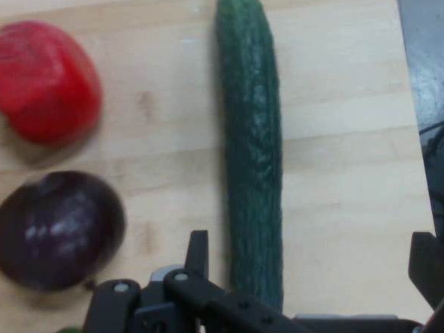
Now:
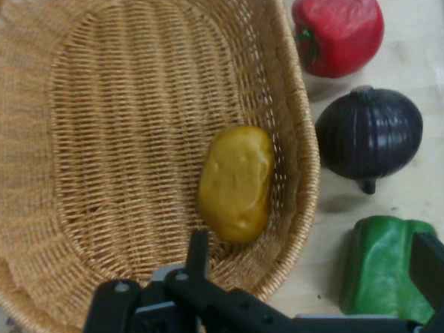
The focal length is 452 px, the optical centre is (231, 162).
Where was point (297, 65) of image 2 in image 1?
out of view
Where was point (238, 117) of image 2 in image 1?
out of view
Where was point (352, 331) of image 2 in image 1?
on the gripper
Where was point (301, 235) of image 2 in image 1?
out of view
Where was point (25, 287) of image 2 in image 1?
out of view
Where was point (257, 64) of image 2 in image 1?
out of view
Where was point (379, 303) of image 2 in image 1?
out of view
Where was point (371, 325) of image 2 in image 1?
on the gripper
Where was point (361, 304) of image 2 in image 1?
out of view
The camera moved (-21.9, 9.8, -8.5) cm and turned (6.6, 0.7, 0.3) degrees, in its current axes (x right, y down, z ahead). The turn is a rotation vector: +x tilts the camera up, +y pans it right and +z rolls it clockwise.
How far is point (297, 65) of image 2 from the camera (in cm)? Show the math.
Same point in image 1: out of view, so can't triangulate
Estimated depth ≈ 34.1 cm
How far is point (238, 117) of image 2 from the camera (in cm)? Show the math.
Same point in image 1: out of view, so can't triangulate
Estimated depth ≈ 40.4 cm
